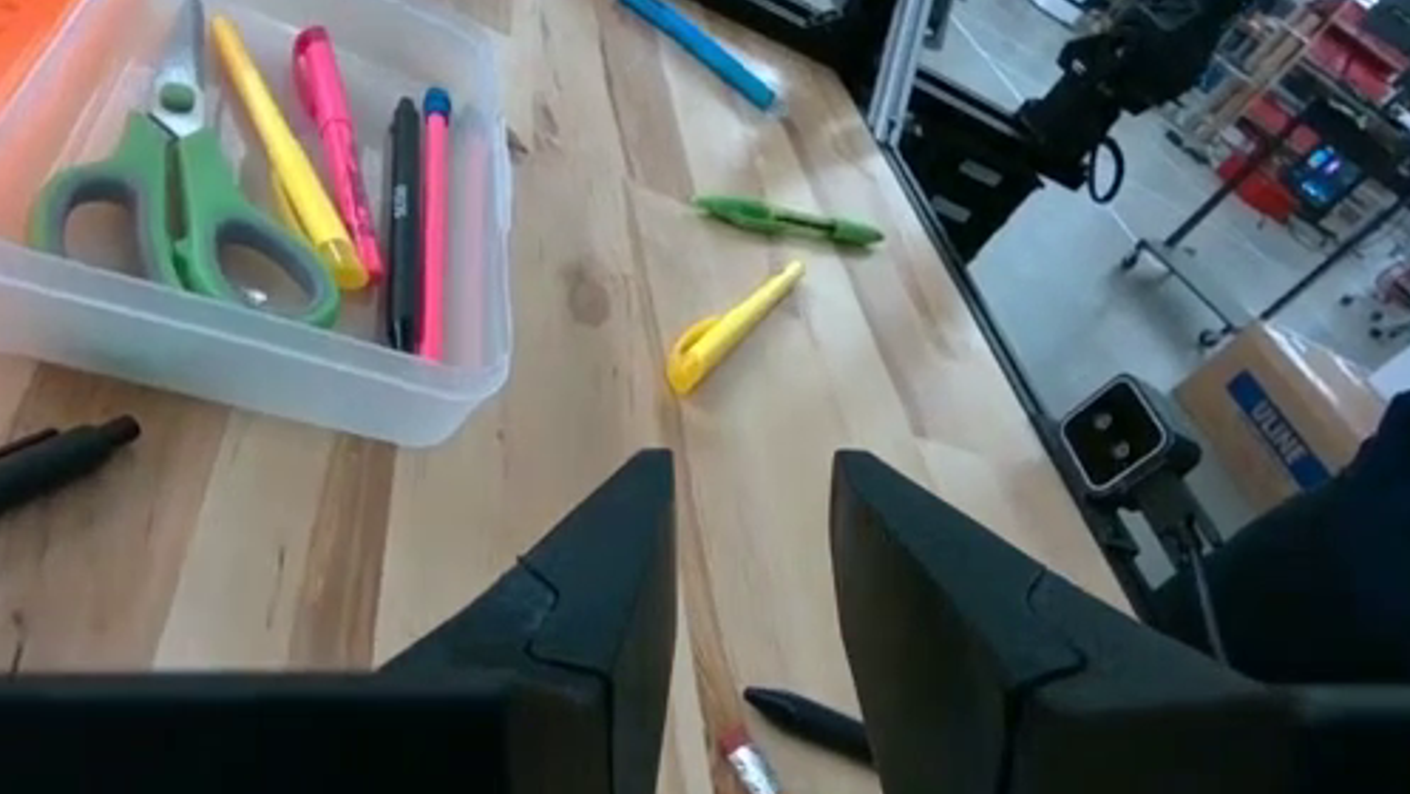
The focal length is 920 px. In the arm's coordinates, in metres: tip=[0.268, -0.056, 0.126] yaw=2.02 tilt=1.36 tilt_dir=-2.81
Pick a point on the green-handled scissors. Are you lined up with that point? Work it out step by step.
Green-handled scissors: at (188, 205)
Where the gripper would land if lowered straight down: below the picture
Error right in the picture ≈ -0.118 m
Error up in the picture ≈ 0.158 m
Picture right, in the arm's axes = (cos(yaw), sin(yaw)) = (cos(2.02), sin(2.02)) = (-0.434, 0.901)
Picture up, in the arm's axes = (-sin(yaw), cos(yaw)) = (-0.901, -0.434)
Move = error right × picture right + error up × picture up = -0.118 × (-0.434, 0.901) + 0.158 × (-0.901, -0.434) = (-0.091, -0.175) m
Target = tip + move = (0.268, -0.056) + (-0.091, -0.175) = (0.177, -0.231) m
Length of the move = √((-0.091)² + (-0.175)²) = 0.197 m
Lined up (within 0.02 m)? 0.197 ≥ 0.02, so no
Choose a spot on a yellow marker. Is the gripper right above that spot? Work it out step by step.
Yellow marker: at (285, 143)
Where the gripper would land if lowered straight down: below the picture
Error right in the picture ≈ -0.109 m
Error up in the picture ≈ 0.208 m
Picture right, in the arm's axes = (cos(yaw), sin(yaw)) = (cos(2.02), sin(2.02)) = (-0.434, 0.901)
Picture up, in the arm's axes = (-sin(yaw), cos(yaw)) = (-0.901, -0.434)
Move = error right × picture right + error up × picture up = -0.109 × (-0.434, 0.901) + 0.208 × (-0.901, -0.434) = (-0.140, -0.188) m
Target = tip + move = (0.268, -0.056) + (-0.140, -0.188) = (0.128, -0.244) m
Length of the move = √((-0.140)² + (-0.188)²) = 0.234 m
Lined up (within 0.02 m)? 0.234 ≥ 0.02, so no
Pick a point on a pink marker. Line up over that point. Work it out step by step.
Pink marker: at (339, 123)
Where the gripper would land if lowered straight down: below the picture
Error right in the picture ≈ -0.100 m
Error up in the picture ≈ 0.238 m
Picture right, in the arm's axes = (cos(yaw), sin(yaw)) = (cos(2.02), sin(2.02)) = (-0.434, 0.901)
Picture up, in the arm's axes = (-sin(yaw), cos(yaw)) = (-0.901, -0.434)
Move = error right × picture right + error up × picture up = -0.100 × (-0.434, 0.901) + 0.238 × (-0.901, -0.434) = (-0.171, -0.193) m
Target = tip + move = (0.268, -0.056) + (-0.171, -0.193) = (0.097, -0.249) m
Length of the move = √((-0.171)² + (-0.193)²) = 0.258 m
Already lined up (within 0.02 m)? 0.258 ≥ 0.02, so no
